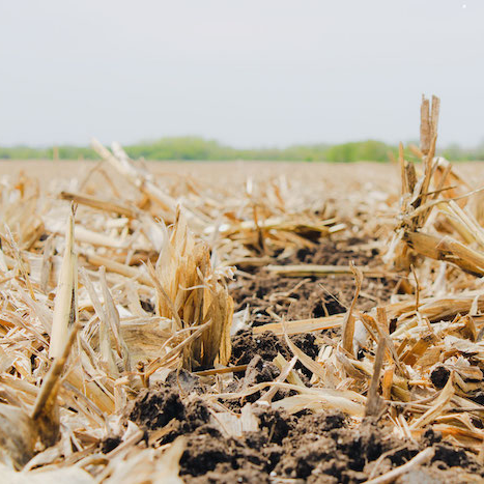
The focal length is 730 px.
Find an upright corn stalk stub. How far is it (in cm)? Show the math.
Position in the image: (195, 299)
Endpoints: (178, 214), (211, 365)
Apparent span = √((211 - 178)² + (365 - 214)²) = 155 px
Actual span ≈ 14.0 cm
Distance = focal length · actual span / apparent span = 730 · 14.0 / 155 = 65.9 cm
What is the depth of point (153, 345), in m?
0.648
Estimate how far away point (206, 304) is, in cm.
66.1
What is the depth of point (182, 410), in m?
0.547
